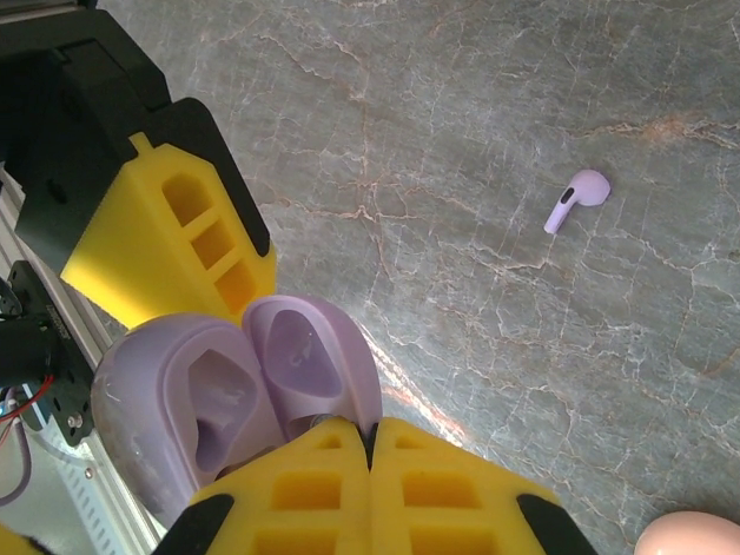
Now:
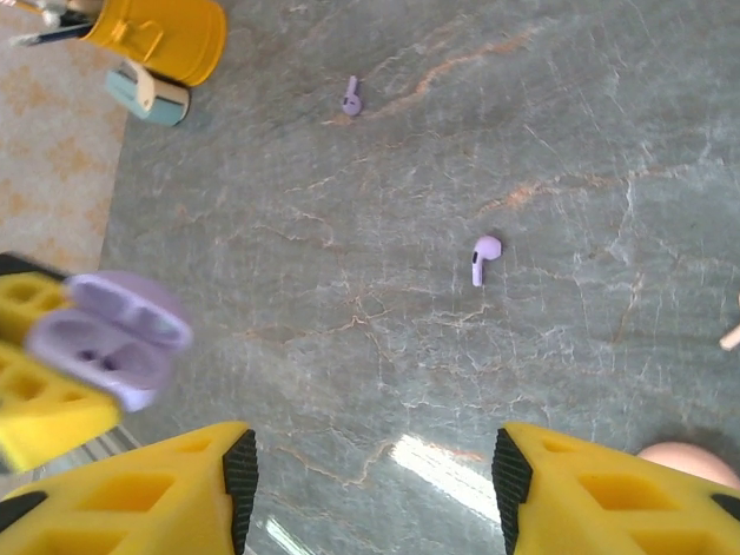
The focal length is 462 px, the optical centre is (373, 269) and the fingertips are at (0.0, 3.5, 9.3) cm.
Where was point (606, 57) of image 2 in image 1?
out of view
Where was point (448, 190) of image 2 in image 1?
[560, 82]
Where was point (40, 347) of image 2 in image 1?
out of view
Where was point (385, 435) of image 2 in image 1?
[354, 361]
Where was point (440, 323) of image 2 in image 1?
[475, 259]
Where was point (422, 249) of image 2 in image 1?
[488, 153]
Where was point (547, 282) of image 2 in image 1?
[649, 264]
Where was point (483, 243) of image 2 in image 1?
[586, 180]
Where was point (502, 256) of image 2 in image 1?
[601, 207]
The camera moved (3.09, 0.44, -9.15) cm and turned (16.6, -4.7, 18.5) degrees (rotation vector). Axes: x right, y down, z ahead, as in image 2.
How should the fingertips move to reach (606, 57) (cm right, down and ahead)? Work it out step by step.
Match in image 1: out of view, so can't triangulate
Depth by eye ~ 26.1 cm
Right of the camera ~ 13.3 cm
Down from the camera ~ -12.1 cm
From the fingertips = (right, down, depth) - fingertips = (13.3, -12.1, 26.1) - (0.0, 3.5, 9.3) = (13.3, -15.6, 16.8) cm
Between the fingers? no
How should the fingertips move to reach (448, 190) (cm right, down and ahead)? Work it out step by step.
Match in image 1: (560, 82)
Lens distortion: small
Without the rotation = (560, 82) rotated by (-16.6, 4.7, -18.5) degrees = (541, 168)
Shift in x = 541 - 448 = 93 px
Pixels from centre = 541 - 373 = 168 px
Depth = (focal length * move right - pixels from centre * move ahead) / shift = (462 * 3.09 - 168 * (-9.15)) / 93 = (1427.58 - (-1537.2)) / 93 = 2964.78 / 93 = 31.9 cm
Right of the camera = (x - centre x) * depth / focal length = (448 - 373) * 31.9 / 462 = 5.2 cm
Down from the camera = (y - centre y) * depth / focal length = (190 - 269) * 31.9 / 462 = -5.5 cm
From the fingertips = (right, down, depth) - fingertips = (5.2, -5.5, 31.9) - (0.0, 3.5, 9.3) = (5.2, -9.0, 22.6) cm
Between the fingers? no
